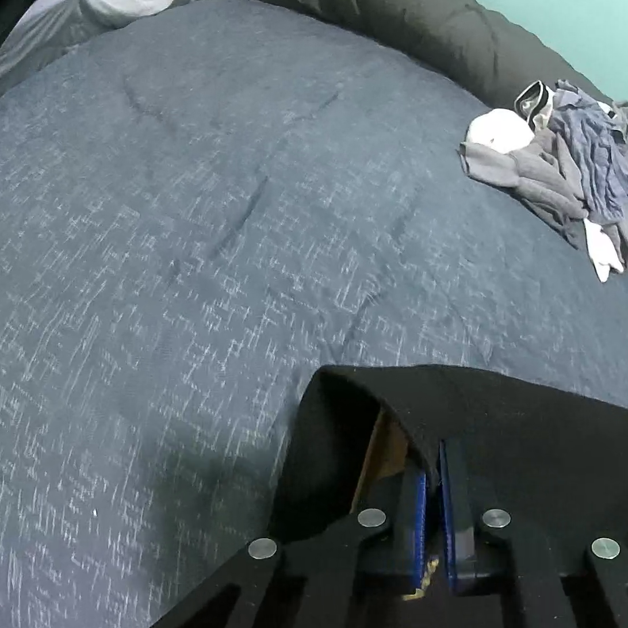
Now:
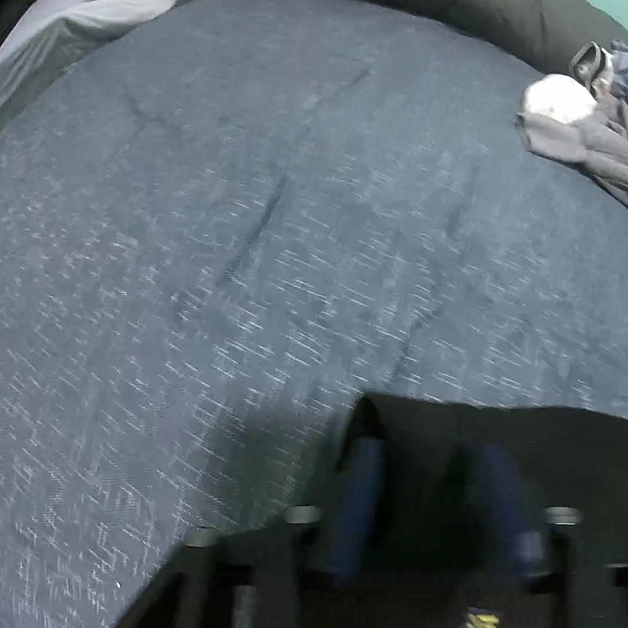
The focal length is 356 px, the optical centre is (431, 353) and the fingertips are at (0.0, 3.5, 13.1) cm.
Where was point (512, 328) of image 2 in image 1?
[443, 313]
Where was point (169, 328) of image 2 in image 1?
[166, 286]
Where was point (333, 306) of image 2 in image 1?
[300, 283]
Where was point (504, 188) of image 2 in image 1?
[442, 205]
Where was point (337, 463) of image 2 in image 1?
[299, 404]
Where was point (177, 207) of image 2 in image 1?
[174, 192]
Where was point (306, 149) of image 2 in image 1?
[284, 159]
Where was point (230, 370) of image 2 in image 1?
[216, 324]
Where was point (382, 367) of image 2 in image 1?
[337, 333]
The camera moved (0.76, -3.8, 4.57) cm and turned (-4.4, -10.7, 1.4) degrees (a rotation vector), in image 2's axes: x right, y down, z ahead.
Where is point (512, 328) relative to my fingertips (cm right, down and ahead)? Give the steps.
Same point in image 1: (443, 313)
Lens distortion: small
With the camera's turn undone = (443, 313) rotated by (4.4, 10.7, -1.4) degrees = (510, 283)
Parallax in y = 283 - 328 = -45 px
Pixels from centre = 283 - 353 = -70 px
Depth = (focal length * move down - pixels from centre * move ahead) / parallax = (356 * (-3.8) - (-70) * 4.57) / (-45) = (-1352.8 - (-319.9)) / (-45) = -1032.9 / (-45) = 23.0 cm
Right of the camera: about 5.4 cm
Down from the camera: about -1.6 cm
From the fingertips = (right, down, depth) - fingertips = (5.4, -1.6, 23.0) - (0.0, 3.5, 13.1) = (5.4, -5.1, 9.9) cm
Between the fingers? no
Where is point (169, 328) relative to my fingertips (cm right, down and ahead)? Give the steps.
Same point in image 1: (166, 286)
Lens distortion: too large to triangulate
Depth by eye: about 14.8 cm
Right of the camera: about -13.6 cm
Down from the camera: about -1.3 cm
From the fingertips = (right, down, depth) - fingertips = (-13.6, -1.3, 14.8) - (0.0, 3.5, 13.1) = (-13.6, -4.8, 1.7) cm
Between the fingers? no
